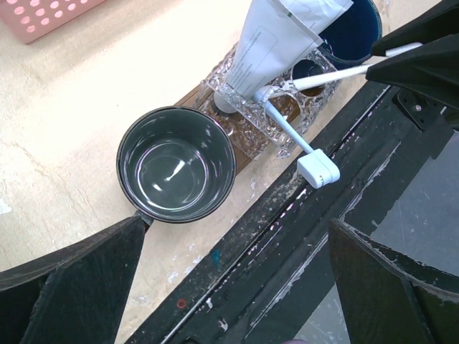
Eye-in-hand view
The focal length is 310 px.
Q: How far left or right should I steer the arm to line up with the pink basket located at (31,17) in m? Use a full sentence.
A: The left/right gap between the gripper fingers and the pink basket measures 0.193 metres left.
Q: How far forward must the end effector still travel before its fingertips draw even with the pink basket in m? Use a full sentence.
A: To be level with the pink basket, the gripper must still advance 0.213 metres.
